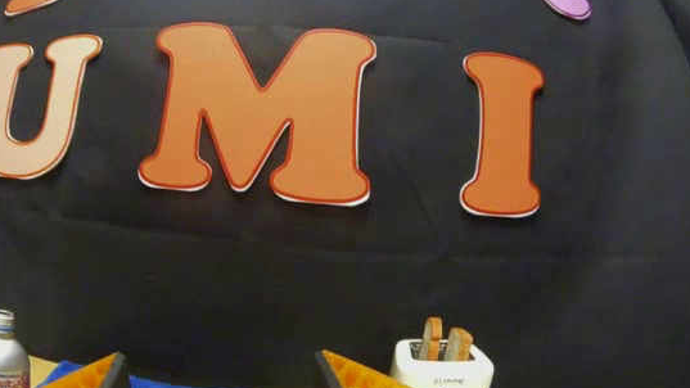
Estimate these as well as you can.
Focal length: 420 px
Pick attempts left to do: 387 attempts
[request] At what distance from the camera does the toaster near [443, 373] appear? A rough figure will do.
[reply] 43 cm
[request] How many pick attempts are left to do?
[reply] There are 387 attempts left to do.
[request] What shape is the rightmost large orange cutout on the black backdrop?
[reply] A capital letter I
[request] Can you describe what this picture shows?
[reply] Large orange and cream letter cutouts hang on a black backdrop, with a white toaster holding bread, part of a bottle, some blue material and the yellow and black gripper fingers along the bottom.
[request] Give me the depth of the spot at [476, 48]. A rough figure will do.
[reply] 65 cm
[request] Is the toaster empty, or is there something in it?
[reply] It has two slices of bread sticking out of the top.
